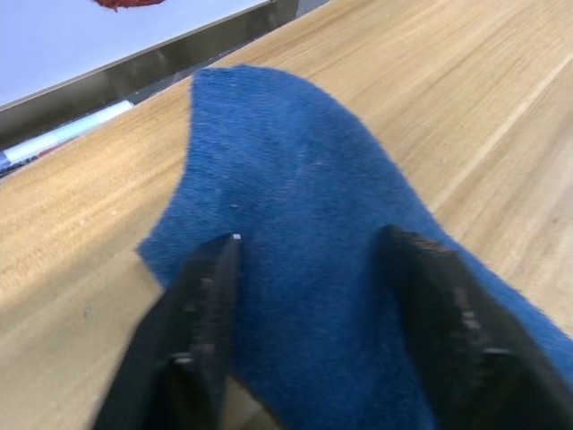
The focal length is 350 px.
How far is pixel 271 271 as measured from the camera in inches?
3.81

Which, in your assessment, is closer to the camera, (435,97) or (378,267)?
(378,267)

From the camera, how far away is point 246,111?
120 millimetres

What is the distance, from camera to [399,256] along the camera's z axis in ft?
0.30

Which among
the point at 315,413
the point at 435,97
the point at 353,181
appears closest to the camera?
the point at 315,413

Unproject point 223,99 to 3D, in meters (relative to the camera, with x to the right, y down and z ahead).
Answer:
(-0.021, -0.040, 0.122)

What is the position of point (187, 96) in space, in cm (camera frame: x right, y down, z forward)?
(-3.5, -4.3, 12.6)

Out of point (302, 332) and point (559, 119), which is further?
point (559, 119)

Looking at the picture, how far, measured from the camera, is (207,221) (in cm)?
10.1

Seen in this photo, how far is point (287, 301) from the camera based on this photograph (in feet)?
0.31

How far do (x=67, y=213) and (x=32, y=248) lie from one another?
0.01 metres

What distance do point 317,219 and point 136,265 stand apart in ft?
0.18

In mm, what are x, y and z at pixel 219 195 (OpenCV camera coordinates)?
(-19, -6, 105)

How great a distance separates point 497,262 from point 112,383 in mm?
118

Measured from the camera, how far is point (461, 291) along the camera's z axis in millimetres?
67

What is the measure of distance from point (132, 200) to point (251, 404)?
7.3cm

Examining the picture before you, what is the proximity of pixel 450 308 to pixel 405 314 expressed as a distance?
2.1cm

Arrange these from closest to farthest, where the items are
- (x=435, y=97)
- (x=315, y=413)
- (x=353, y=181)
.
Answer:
(x=315, y=413), (x=353, y=181), (x=435, y=97)

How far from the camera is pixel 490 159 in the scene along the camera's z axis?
0.14 metres

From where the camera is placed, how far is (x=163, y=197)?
109 mm

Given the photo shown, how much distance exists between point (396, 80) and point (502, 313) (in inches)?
4.99

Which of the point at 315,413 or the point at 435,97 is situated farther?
the point at 435,97

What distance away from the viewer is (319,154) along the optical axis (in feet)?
0.38
